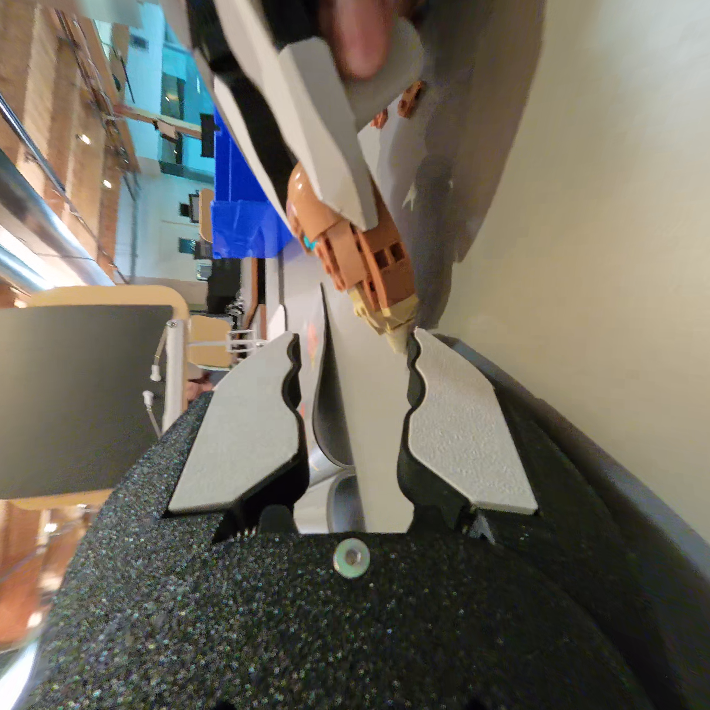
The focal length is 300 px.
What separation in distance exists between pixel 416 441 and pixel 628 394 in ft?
0.181

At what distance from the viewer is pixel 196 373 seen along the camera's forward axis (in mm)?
1958

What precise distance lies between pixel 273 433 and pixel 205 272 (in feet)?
12.693

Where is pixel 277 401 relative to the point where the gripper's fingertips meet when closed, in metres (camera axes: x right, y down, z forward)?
(-0.022, 0.023, -0.056)

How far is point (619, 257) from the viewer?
0.077 metres

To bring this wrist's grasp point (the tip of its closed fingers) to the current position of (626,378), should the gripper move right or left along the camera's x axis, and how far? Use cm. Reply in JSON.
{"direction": "right", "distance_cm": 7.0}

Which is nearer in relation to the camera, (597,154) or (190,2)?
(597,154)

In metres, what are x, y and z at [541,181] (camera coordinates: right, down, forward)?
(0.060, -0.056, 0.096)

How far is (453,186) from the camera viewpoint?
13.2 cm

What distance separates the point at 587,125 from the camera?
0.084 m

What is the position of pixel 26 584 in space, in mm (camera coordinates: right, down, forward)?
(-3845, 2682, 3482)

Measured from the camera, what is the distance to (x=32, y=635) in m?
3.192

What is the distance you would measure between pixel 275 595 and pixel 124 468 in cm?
54.2

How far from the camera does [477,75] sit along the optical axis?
120 mm

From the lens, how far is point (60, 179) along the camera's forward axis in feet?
14.705

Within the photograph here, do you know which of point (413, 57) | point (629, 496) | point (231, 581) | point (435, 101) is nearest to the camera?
point (231, 581)

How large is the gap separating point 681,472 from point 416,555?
0.066m

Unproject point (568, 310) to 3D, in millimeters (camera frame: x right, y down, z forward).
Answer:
(63, -13, 89)

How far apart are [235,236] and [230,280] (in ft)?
7.451

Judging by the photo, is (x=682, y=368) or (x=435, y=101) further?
(x=435, y=101)

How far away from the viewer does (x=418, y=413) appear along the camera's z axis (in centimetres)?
8.4

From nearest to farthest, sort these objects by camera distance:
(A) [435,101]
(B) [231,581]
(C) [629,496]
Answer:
(B) [231,581], (C) [629,496], (A) [435,101]

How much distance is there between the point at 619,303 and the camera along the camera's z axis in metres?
0.077

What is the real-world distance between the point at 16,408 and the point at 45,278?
4216 mm

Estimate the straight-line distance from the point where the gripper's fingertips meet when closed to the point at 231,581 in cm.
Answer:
10.9

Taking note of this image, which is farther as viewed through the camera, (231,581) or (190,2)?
(190,2)

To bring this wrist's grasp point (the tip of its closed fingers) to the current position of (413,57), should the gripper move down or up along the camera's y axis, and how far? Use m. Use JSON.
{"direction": "up", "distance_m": 0.098}
